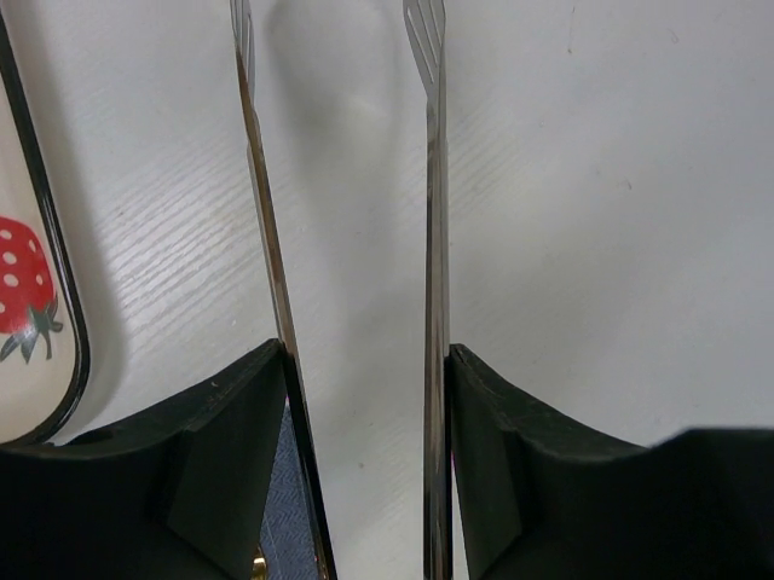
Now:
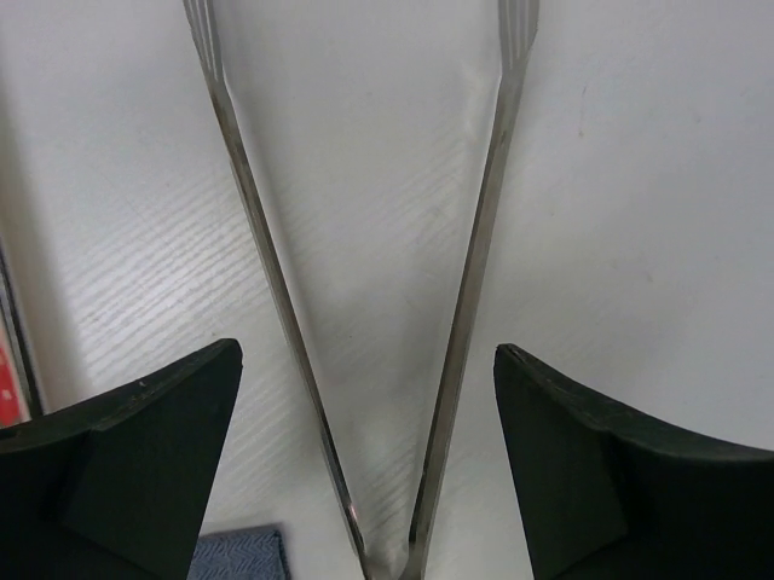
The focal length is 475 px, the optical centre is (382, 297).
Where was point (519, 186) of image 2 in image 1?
[512, 98]
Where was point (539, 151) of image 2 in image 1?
[531, 67]
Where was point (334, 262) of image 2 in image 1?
[343, 164]
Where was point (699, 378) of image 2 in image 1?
[672, 279]
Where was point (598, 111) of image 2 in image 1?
[584, 31]
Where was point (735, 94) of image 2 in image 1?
[709, 19]
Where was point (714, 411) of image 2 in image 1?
[684, 309]
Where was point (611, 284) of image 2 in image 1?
[594, 191]
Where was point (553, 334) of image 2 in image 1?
[542, 235]
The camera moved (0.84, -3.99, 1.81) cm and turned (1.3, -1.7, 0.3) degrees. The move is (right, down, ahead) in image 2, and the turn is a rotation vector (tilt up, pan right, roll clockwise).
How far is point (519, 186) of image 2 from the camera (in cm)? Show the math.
Match in image 1: (512, 98)
Lens distortion: small
Without the rotation = (512, 98) rotated by (-1.3, 1.7, -0.3) degrees = (525, 108)
Parallax in y = 108 - 186 = -78 px
Pixels from centre = 108 - 297 = -189 px
Depth = (focal length * move down - pixels from centre * move ahead) / parallax = (475 * (-3.99) - (-189) * 1.81) / (-78) = (-1895.25 - (-342.09)) / (-78) = -1553.16 / (-78) = 19.9 cm
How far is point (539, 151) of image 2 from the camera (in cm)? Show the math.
Match in image 1: (531, 67)
Lens distortion: small
Without the rotation = (531, 67) rotated by (-1.3, 1.7, -0.3) degrees = (544, 77)
Parallax in y = 77 - 151 = -74 px
Pixels from centre = 77 - 297 = -220 px
Depth = (focal length * move down - pixels from centre * move ahead) / parallax = (475 * (-3.99) - (-220) * 1.81) / (-74) = (-1895.25 - (-398.2)) / (-74) = -1497.05 / (-74) = 20.2 cm
